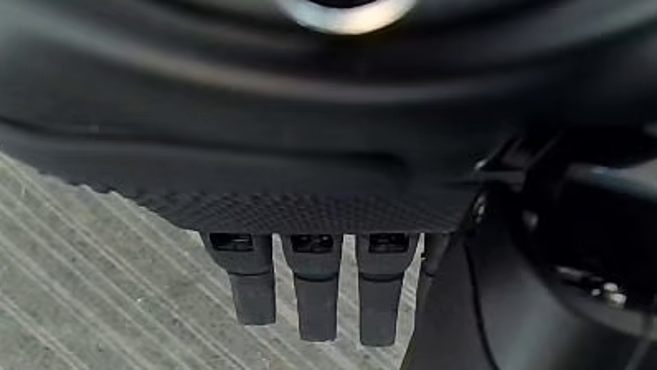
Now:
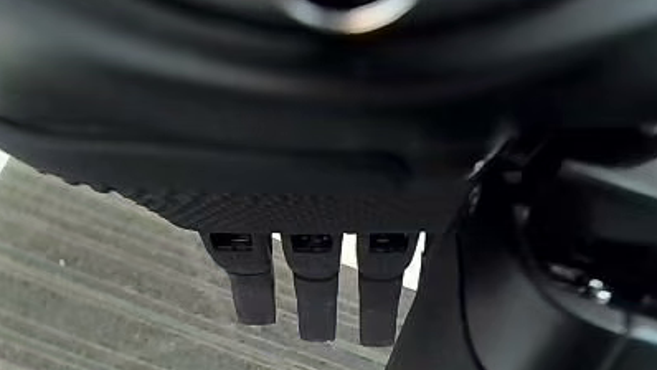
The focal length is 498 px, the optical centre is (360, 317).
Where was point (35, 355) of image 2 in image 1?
hidden
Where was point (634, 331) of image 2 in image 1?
moved
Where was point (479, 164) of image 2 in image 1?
on the gripper
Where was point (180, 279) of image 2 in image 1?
hidden
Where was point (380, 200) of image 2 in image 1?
on the gripper
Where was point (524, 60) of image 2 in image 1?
on the gripper
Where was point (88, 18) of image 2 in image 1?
on the gripper
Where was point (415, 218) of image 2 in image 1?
on the gripper
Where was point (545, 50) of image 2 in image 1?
on the gripper
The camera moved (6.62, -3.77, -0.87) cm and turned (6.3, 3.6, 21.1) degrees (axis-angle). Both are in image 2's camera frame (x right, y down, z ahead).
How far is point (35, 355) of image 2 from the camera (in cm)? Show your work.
In image 1: hidden, so can't triangulate
Depth ≈ 53.6 cm
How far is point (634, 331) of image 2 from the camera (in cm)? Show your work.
In image 1: it moved, so can't triangulate
Depth ≈ 5.3 cm
